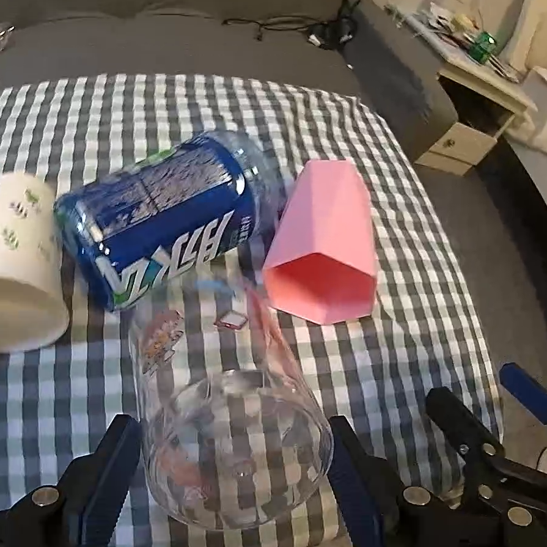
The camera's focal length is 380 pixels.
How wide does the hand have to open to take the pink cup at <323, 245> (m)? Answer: 0.057 metres
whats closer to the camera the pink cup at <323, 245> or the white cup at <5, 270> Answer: the white cup
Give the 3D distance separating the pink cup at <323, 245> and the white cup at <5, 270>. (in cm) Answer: 14.6 centimetres
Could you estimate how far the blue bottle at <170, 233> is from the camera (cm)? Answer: 16.5 centimetres
